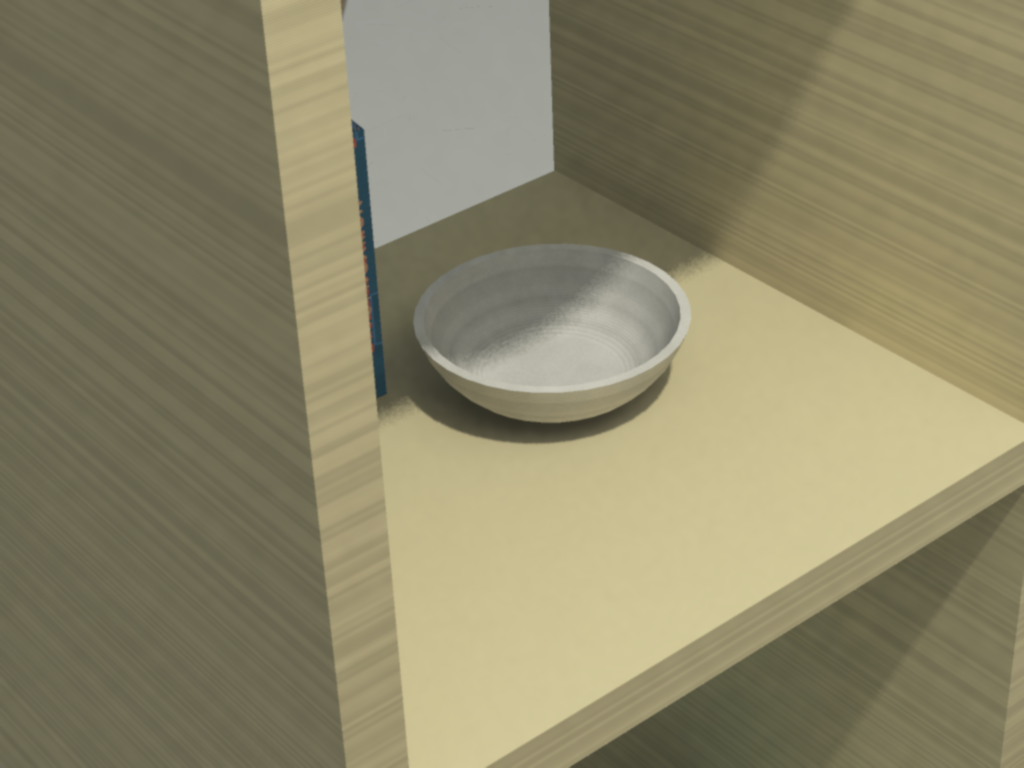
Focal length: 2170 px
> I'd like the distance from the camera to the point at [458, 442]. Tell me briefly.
Estimated at 61.8 centimetres.
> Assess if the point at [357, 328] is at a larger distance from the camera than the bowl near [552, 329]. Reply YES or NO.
NO.
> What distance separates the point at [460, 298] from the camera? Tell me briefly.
The point at [460, 298] sits about 64.8 centimetres away.
